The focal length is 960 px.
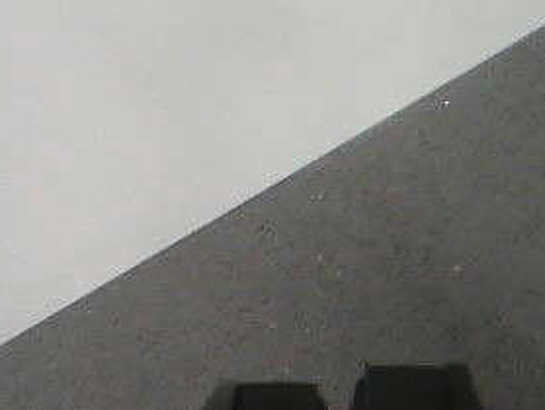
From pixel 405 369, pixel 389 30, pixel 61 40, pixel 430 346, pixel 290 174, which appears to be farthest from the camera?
pixel 290 174

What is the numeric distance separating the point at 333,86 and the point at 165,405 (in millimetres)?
234

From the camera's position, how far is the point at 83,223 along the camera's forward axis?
0.663 metres

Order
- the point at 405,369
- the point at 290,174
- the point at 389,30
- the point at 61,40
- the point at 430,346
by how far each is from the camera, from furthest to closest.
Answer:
the point at 290,174 > the point at 389,30 > the point at 61,40 > the point at 430,346 > the point at 405,369

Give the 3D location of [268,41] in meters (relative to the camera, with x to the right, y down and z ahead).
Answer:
(-0.003, -0.104, 0.617)

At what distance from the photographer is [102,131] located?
0.625 meters

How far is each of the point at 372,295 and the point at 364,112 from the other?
0.148 m

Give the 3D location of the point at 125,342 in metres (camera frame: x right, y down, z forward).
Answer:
(-0.097, 0.092, 0.649)

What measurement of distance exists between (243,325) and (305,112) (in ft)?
0.497

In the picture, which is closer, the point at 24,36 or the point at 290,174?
the point at 24,36

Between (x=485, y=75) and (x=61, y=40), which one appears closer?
(x=61, y=40)

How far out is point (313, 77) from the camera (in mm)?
642

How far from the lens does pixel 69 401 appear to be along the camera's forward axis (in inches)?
25.09

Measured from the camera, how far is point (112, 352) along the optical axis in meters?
0.650

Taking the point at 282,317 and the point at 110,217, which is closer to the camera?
the point at 282,317

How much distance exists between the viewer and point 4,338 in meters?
0.705

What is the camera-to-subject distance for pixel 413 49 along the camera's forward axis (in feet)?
2.129

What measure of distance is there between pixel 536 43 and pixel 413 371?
1.943ft

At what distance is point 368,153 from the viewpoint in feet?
2.189

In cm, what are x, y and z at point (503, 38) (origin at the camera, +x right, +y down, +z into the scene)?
(16.0, -11.6, 66.1)

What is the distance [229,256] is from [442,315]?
17.2 centimetres

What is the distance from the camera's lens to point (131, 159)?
643 millimetres

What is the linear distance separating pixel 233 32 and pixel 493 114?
7.10 inches
